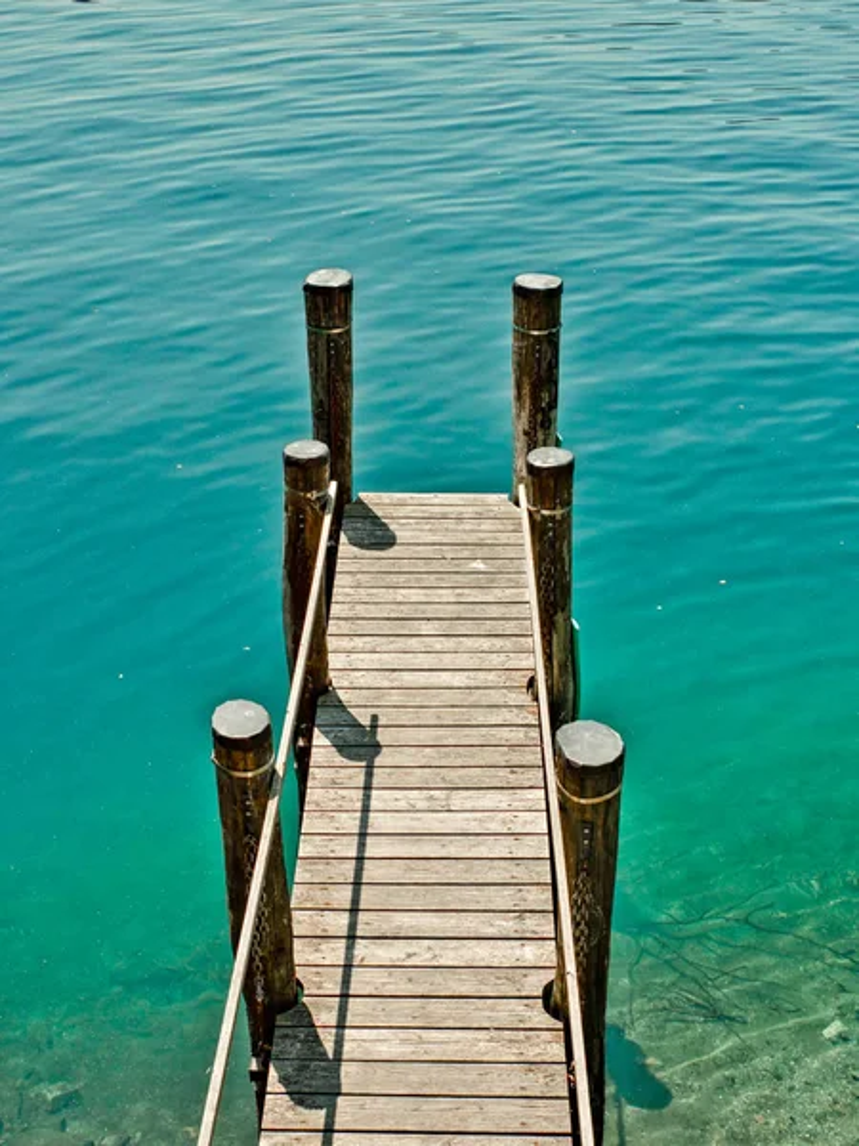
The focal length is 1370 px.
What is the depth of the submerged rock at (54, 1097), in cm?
893.0
